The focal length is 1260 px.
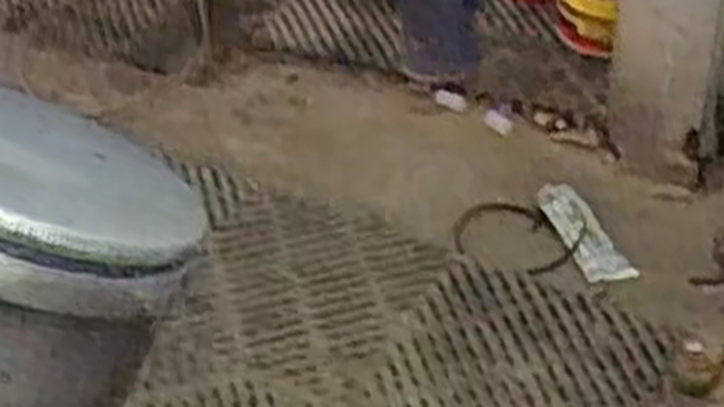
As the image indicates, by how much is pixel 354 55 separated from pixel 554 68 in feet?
0.841

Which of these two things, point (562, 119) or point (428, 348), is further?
point (562, 119)

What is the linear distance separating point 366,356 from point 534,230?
19.9cm

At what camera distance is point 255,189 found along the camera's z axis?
116.0cm

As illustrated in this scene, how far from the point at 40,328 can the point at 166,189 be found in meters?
0.935

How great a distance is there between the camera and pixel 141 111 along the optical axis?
4.188 ft

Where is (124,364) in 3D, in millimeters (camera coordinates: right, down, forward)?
(-46, 31, 244)

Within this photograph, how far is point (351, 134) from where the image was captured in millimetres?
1210

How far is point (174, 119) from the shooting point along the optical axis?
1268 mm

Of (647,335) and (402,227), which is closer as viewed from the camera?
(647,335)

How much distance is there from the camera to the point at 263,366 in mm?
987

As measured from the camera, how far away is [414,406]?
0.954m

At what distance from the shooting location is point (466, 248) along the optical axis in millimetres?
1069

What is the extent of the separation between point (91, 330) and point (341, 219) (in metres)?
0.886

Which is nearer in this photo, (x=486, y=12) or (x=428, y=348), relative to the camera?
(x=428, y=348)

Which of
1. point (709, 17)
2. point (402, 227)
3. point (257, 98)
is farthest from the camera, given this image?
point (257, 98)

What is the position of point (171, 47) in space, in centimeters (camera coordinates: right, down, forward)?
(-20.9, -17.1, 136.4)

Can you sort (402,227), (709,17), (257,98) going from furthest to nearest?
(257,98) > (402,227) > (709,17)

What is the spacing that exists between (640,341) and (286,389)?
0.922 ft

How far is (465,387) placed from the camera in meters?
0.970

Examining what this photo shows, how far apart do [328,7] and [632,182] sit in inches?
14.95

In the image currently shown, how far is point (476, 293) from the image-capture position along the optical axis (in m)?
1.038

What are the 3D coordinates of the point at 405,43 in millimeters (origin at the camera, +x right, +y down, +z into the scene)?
(48, -175, 1380)
